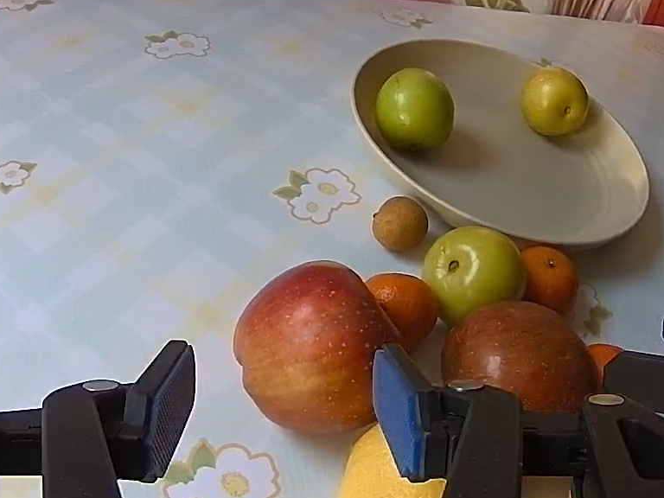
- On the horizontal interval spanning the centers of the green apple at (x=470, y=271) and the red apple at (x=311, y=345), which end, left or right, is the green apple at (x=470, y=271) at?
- Right.
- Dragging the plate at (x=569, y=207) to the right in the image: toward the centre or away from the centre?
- Away from the centre.
